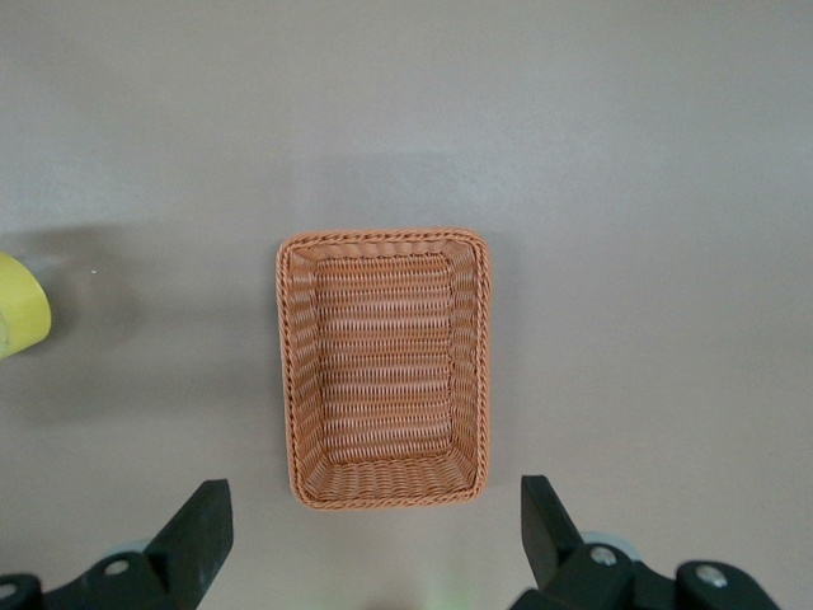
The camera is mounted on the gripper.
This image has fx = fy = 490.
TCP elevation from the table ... 46.3 centimetres.
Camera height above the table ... 61.5 centimetres.
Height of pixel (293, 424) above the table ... 4.1 centimetres.
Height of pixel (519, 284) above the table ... 0.0 centimetres.
